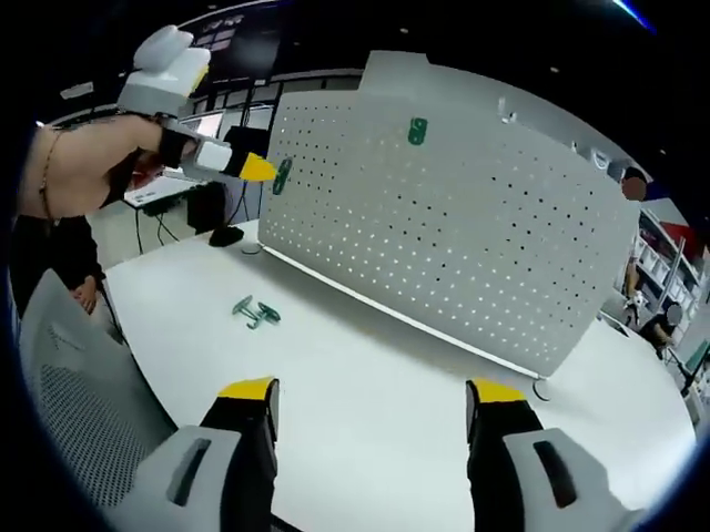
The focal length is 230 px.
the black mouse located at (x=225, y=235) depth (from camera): 51.4 cm.
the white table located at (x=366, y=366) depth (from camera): 30.6 cm.
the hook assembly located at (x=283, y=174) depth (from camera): 22.4 cm.
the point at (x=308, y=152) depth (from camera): 39.4 cm.
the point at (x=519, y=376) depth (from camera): 33.5 cm.
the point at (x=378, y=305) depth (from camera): 44.3 cm.
